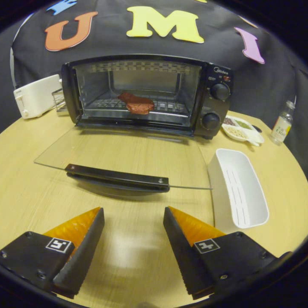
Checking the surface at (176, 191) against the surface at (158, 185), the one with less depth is the surface at (158, 185).
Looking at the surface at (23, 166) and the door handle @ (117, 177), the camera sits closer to the door handle @ (117, 177).
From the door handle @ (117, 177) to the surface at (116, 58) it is 23.8 cm.
